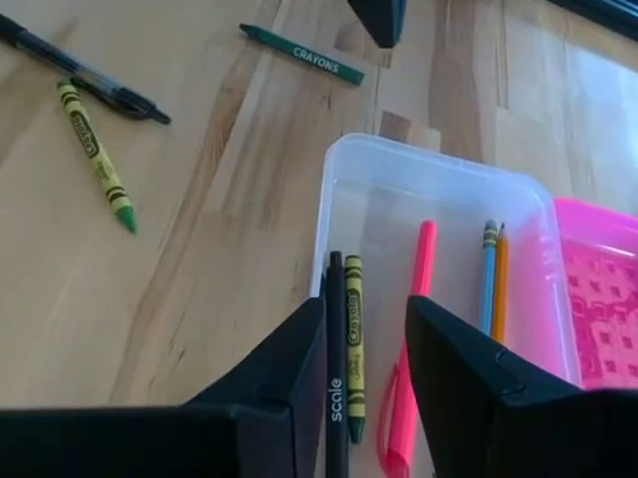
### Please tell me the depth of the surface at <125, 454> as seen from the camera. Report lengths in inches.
about 1.4in

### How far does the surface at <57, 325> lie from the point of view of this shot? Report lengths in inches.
about 7.1in

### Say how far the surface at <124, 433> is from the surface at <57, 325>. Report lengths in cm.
about 17.3cm

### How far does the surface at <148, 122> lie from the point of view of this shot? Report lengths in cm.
about 23.3cm

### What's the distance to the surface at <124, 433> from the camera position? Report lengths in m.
about 0.035m

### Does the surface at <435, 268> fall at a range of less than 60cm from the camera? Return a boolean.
true

